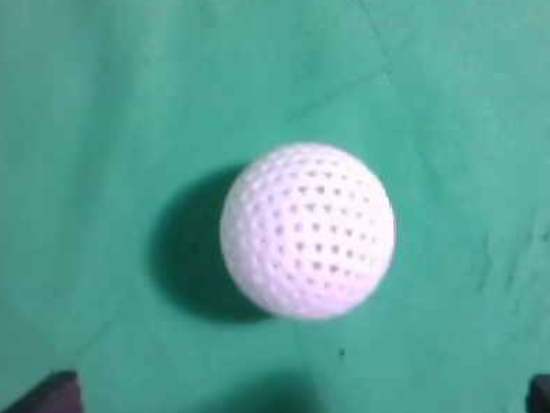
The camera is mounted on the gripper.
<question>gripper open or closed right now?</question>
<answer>looks open</answer>
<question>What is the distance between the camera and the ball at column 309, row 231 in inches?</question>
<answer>5.6 in</answer>
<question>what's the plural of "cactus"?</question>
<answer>cacti or cactuses</answer>
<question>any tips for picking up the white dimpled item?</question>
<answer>Center the fingers on its widest part and close gently so it doesn't roll away.</answer>
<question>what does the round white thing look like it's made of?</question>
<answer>plastic, or something like it</answer>
